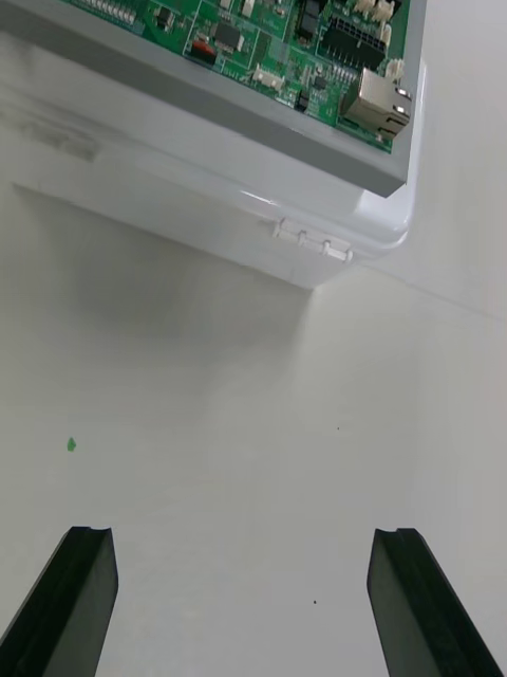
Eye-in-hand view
How much deeper does pixel 222,476 sit in the image than pixel 385,540? Round it.
around 0.19 m
How far away does pixel 98,587 sit from the point where this was shot? Round it.
around 0.09 m
Estimate depth: pixel 289,642. Round it.
around 0.28 m
How far do you reckon pixel 343,138 is from pixel 232,515? Round it.
around 0.24 m
Is pixel 343,138 nearer to the camera than pixel 135,531, or the other way round?
pixel 343,138
